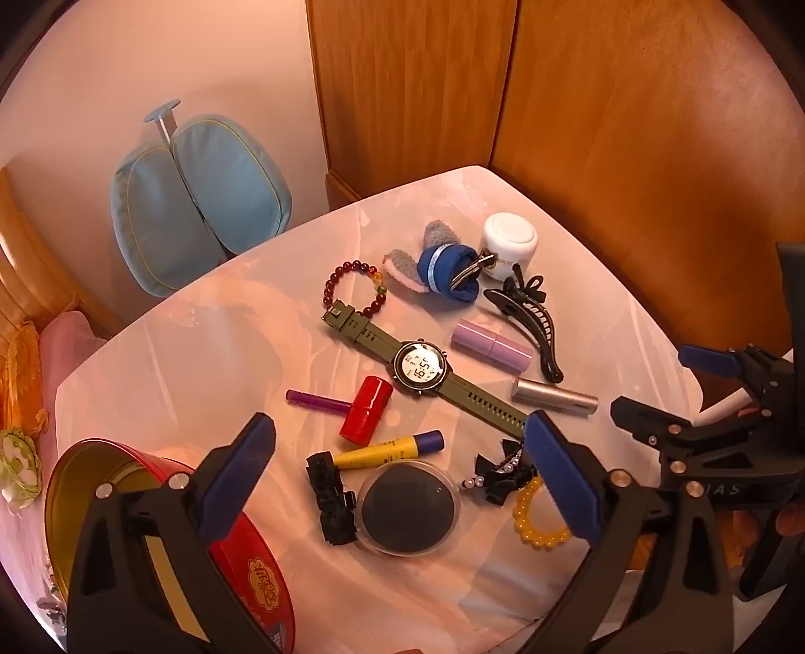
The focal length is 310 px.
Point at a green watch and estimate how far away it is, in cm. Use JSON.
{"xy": [420, 369], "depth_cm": 26.2}
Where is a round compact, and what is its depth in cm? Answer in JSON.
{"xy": [406, 511], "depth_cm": 19.4}
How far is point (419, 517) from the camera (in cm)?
19.2
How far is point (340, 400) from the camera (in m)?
0.251
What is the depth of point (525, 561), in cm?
18.4
